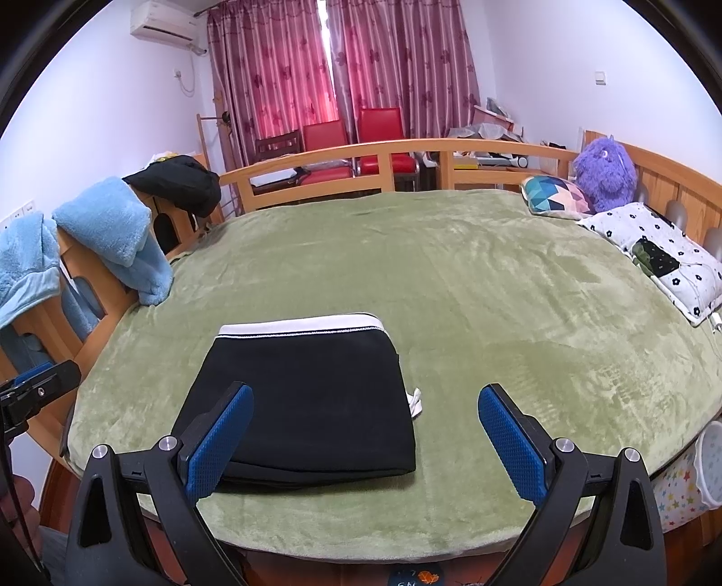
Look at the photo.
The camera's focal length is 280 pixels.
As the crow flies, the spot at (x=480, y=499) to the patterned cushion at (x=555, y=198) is 113.9 centimetres.
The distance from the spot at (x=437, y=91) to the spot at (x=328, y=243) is 221.9 centimetres.
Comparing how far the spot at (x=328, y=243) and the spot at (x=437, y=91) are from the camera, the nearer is the spot at (x=328, y=243).
